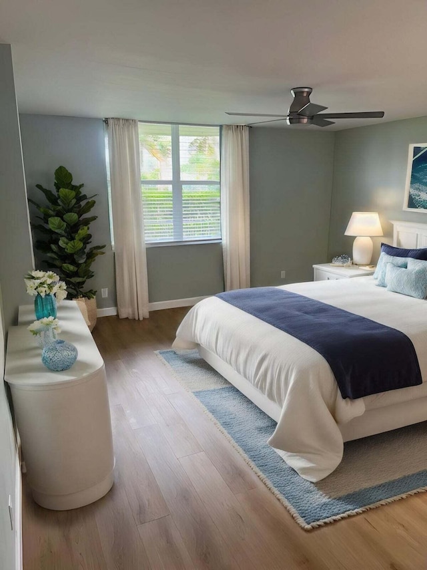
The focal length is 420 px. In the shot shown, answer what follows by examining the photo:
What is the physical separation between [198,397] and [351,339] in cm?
131

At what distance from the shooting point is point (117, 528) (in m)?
2.05

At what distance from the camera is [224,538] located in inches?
78.7

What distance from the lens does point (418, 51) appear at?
8.23 ft

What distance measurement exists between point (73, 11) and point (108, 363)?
9.53 feet

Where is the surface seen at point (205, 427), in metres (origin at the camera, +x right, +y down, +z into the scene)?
(-0.05, 0.99, 2.93)

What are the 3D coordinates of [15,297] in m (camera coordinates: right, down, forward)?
(-1.35, 0.09, 2.86)

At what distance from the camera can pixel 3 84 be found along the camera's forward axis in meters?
2.50

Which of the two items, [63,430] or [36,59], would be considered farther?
[36,59]

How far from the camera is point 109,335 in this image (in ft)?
15.6

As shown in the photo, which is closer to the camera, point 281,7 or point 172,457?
point 281,7

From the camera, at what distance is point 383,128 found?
5273 millimetres

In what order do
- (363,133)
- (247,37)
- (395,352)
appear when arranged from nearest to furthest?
1. (247,37)
2. (395,352)
3. (363,133)

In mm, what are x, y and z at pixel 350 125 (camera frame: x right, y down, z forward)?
(1814, -2100, 5559)

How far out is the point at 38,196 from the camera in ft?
15.6

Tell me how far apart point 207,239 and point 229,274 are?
1.88ft

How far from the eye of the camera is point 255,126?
559 cm

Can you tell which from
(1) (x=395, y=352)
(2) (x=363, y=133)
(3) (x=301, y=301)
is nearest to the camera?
(1) (x=395, y=352)

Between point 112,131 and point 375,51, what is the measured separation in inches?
125

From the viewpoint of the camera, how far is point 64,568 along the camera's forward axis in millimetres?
1843

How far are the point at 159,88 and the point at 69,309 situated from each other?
1877mm

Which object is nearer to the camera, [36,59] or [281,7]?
[281,7]

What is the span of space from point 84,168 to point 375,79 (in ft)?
10.6
